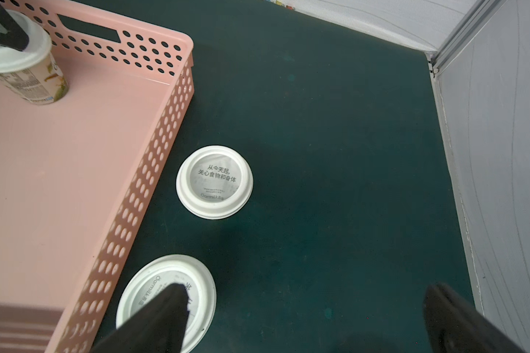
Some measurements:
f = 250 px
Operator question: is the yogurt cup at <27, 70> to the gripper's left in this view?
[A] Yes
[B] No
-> A
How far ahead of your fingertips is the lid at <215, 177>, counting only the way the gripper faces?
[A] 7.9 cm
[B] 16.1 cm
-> B
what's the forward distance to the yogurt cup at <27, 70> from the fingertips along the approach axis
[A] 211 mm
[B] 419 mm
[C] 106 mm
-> A
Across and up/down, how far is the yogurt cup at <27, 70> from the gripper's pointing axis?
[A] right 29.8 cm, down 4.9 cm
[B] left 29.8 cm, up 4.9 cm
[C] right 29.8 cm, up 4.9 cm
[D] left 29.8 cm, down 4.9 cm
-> B
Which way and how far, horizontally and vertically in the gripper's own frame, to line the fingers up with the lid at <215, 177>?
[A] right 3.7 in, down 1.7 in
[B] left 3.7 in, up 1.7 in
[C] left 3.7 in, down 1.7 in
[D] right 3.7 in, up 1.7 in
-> C
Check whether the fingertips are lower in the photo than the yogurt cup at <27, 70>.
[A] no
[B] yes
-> B
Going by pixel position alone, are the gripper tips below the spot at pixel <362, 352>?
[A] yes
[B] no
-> B
